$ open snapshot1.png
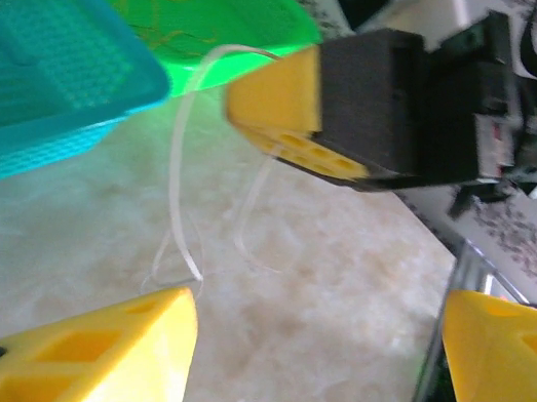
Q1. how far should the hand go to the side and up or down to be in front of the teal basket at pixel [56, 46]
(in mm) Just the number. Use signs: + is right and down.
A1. [-245, -6]

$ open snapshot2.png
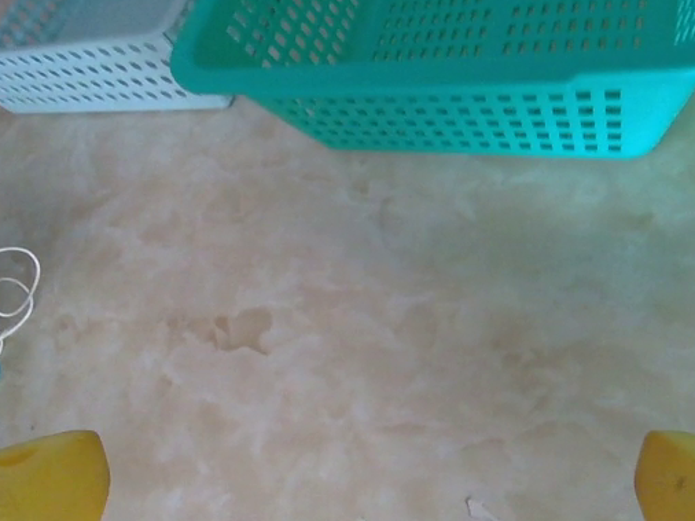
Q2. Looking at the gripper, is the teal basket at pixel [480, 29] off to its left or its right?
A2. right

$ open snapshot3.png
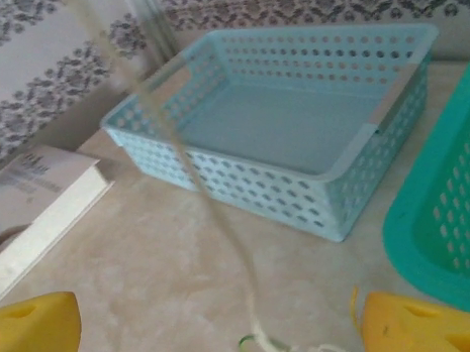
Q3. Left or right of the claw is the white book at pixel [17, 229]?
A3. left

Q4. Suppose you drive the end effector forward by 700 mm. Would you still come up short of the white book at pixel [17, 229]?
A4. no

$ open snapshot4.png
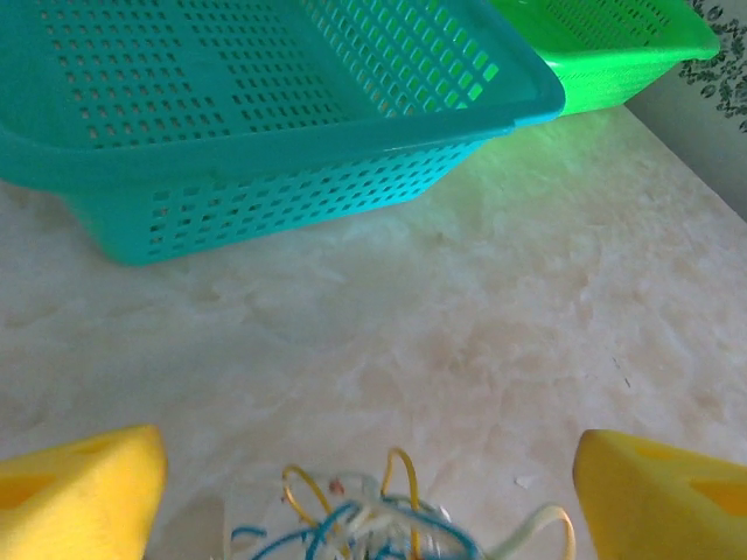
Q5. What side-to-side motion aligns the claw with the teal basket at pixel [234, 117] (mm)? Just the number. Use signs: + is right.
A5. -87

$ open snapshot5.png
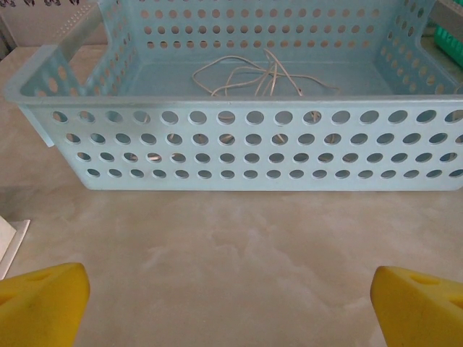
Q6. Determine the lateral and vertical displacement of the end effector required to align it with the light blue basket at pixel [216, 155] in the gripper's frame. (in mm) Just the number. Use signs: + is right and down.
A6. [-7, -8]

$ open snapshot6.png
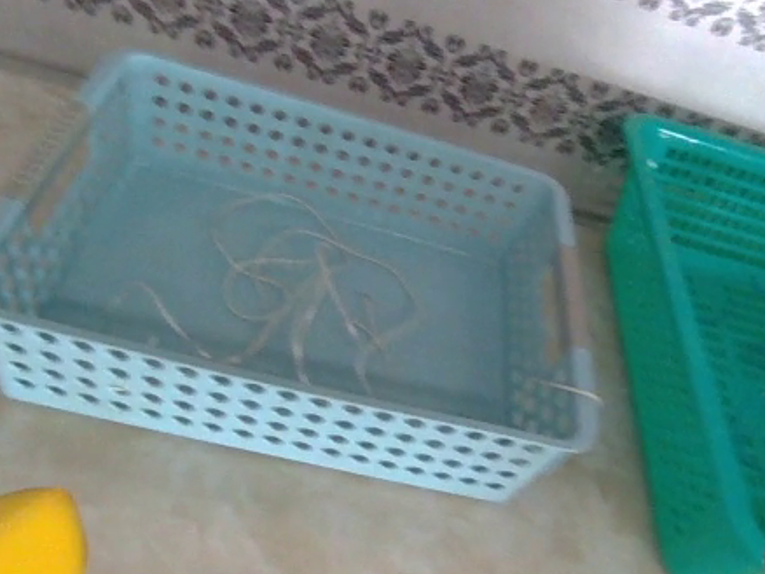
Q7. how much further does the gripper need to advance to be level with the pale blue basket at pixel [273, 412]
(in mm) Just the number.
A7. 188

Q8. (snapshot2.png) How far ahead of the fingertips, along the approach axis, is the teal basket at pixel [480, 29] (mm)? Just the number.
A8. 302

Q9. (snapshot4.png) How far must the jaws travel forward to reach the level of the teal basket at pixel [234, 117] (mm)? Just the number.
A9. 240

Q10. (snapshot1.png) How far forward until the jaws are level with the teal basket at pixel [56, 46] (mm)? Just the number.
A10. 311

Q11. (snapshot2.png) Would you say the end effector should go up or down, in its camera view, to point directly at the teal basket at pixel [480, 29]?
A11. up

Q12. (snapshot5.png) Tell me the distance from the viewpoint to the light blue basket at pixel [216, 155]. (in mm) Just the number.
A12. 170

